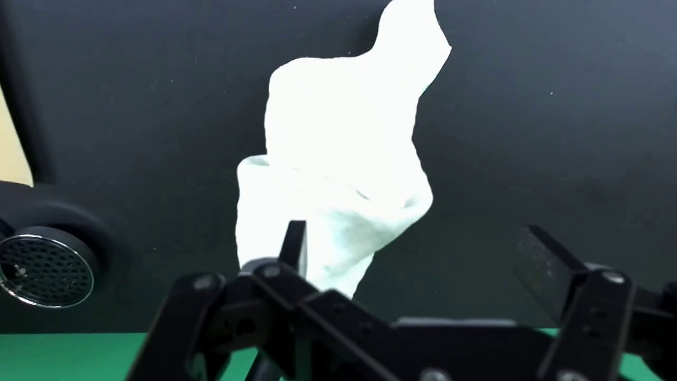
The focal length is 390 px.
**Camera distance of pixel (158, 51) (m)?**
Its depth is about 0.316 m.

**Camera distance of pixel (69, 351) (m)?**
Its depth is about 0.457 m.

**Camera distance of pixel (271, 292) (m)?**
Its depth is about 0.105 m.

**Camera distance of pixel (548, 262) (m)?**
Its depth is about 0.136 m.

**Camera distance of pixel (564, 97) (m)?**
Its depth is about 0.366 m.

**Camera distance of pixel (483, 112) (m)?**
Its depth is about 0.366 m.

